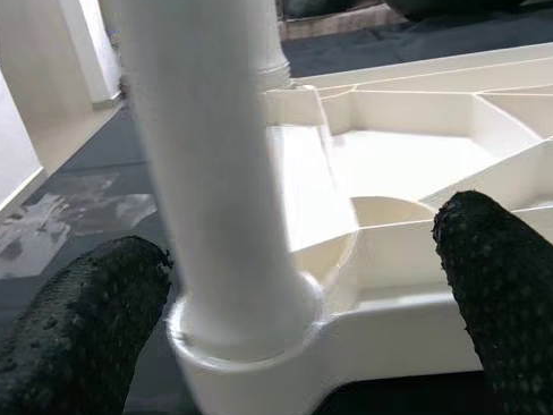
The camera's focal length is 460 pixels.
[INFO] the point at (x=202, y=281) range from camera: 14 cm
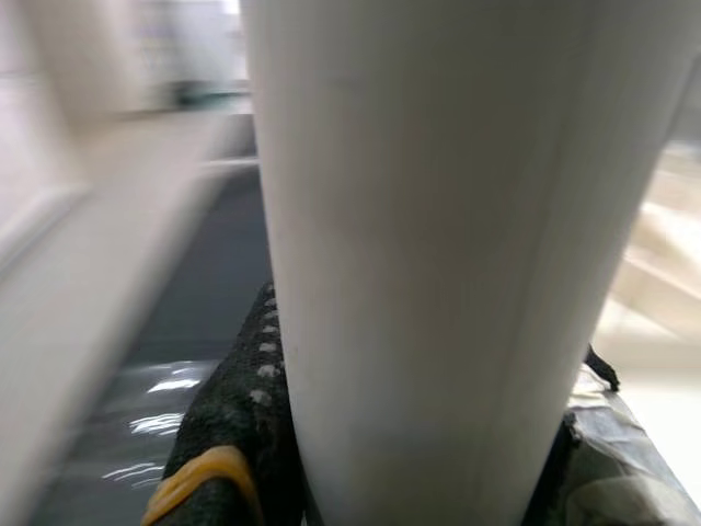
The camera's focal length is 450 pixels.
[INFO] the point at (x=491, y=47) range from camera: 4 cm
